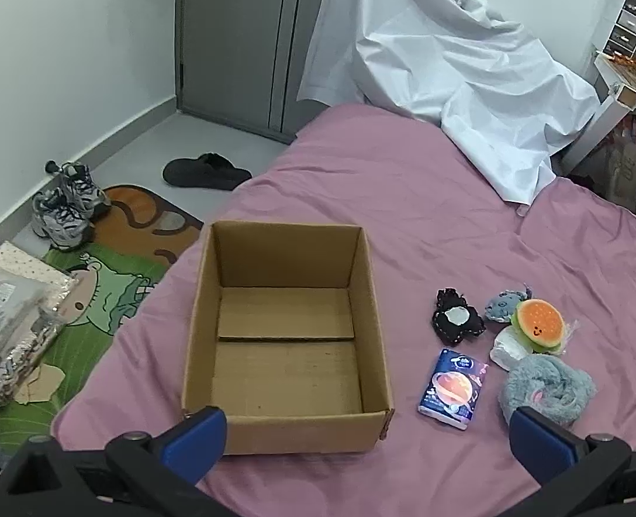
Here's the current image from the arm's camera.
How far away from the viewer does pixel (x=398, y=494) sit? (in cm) 33.6
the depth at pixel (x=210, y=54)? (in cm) 150.3
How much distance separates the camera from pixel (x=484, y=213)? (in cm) 62.9
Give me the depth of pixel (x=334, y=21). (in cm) 84.8
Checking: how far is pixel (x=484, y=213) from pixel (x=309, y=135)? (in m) 0.320
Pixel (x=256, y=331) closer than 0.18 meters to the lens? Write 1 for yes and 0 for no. 0
